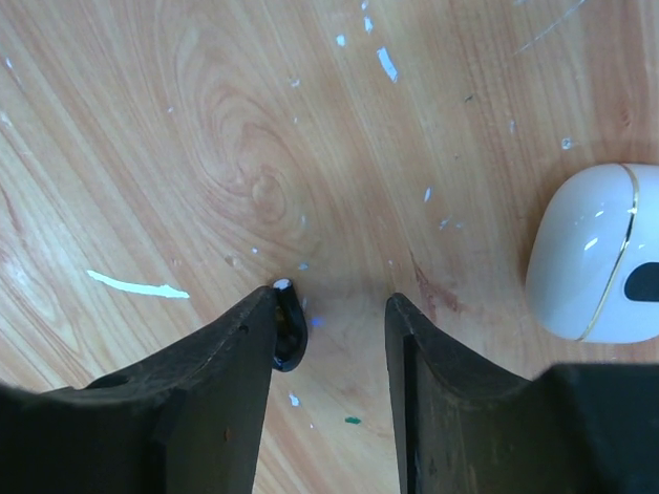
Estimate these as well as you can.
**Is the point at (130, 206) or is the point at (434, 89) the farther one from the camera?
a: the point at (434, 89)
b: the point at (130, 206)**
b: the point at (130, 206)

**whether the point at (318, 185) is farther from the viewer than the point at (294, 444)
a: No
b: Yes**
a: No

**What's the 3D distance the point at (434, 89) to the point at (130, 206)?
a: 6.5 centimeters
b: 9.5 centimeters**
b: 9.5 centimeters

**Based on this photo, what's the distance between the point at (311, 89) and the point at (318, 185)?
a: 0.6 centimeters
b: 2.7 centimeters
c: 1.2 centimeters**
b: 2.7 centimeters

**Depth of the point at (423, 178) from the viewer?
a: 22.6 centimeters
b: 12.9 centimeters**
b: 12.9 centimeters

